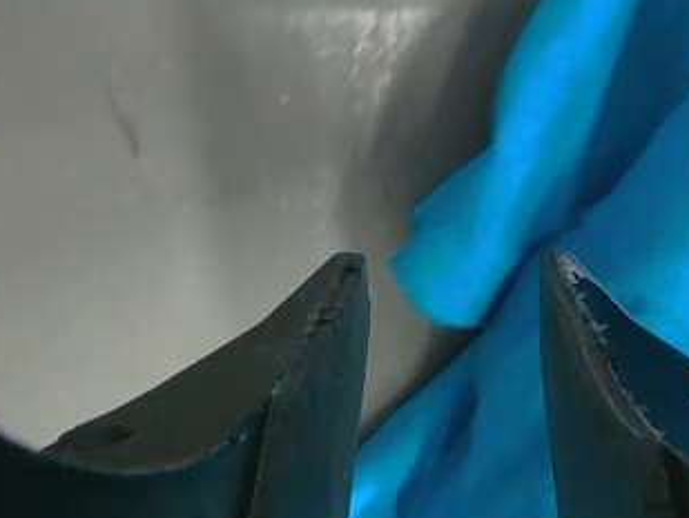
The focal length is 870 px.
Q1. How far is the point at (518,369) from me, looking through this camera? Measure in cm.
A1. 17.5 centimetres

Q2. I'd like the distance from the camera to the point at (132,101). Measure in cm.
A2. 15.1 centimetres

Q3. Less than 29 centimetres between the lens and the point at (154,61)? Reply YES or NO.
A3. YES

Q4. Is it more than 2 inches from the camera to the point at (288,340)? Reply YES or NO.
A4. YES

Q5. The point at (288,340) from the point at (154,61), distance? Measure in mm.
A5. 67 millimetres

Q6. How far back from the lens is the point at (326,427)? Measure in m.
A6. 0.105 metres

